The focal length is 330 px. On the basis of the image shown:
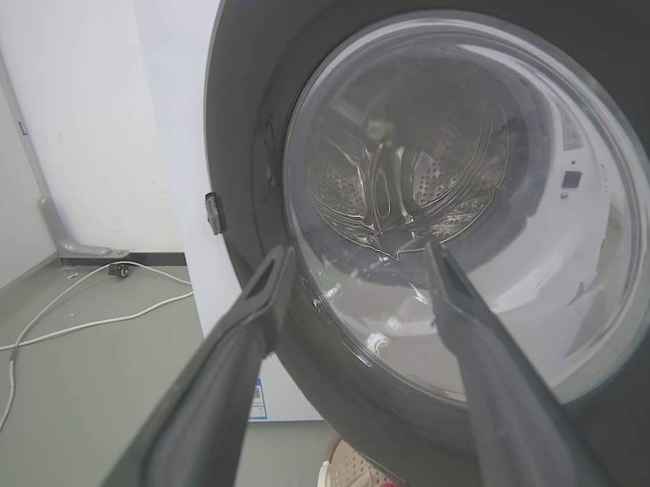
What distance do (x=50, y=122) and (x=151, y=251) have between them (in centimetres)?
45.6

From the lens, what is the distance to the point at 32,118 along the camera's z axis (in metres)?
0.97

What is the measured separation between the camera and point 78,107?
950mm

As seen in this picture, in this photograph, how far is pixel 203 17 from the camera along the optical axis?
33.1cm

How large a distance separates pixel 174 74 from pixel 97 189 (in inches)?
34.86

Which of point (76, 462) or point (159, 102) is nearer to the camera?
point (159, 102)

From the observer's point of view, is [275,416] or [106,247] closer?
[275,416]

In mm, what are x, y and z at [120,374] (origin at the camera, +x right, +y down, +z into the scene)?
(-451, 290, 785)

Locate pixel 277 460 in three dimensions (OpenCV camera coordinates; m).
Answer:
(-0.080, 0.373, 0.585)

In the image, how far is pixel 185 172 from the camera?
15.91 inches

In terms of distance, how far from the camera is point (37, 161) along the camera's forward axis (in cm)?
103.3

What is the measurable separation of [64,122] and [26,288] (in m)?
0.50

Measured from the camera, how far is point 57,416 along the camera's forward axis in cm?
69.5

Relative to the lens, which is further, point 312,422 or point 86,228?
point 86,228

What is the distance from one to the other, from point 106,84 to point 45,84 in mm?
172

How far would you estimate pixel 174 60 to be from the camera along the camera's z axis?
1.153ft

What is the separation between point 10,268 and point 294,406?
36.61 inches

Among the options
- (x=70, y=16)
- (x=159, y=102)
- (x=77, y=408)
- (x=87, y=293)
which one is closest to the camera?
(x=159, y=102)

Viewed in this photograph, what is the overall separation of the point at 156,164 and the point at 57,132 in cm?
28.2

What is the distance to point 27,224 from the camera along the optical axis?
1034mm

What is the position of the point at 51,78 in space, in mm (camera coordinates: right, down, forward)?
(-722, -437, 918)

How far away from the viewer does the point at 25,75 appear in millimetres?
919

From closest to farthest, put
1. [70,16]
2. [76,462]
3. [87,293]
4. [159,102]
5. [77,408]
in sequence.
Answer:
[159,102], [76,462], [77,408], [70,16], [87,293]
